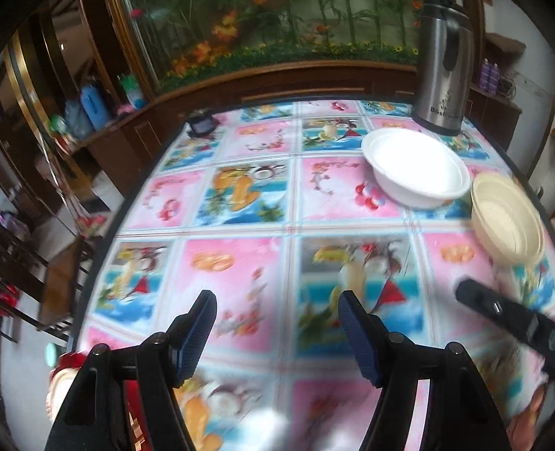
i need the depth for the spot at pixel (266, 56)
Around 92 cm.
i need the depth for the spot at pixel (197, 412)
Around 14 cm.
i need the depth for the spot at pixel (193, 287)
Around 23 cm.
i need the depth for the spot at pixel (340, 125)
Around 39 cm.
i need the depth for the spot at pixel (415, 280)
Around 19 cm.
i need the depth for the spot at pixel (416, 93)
Around 34 cm.
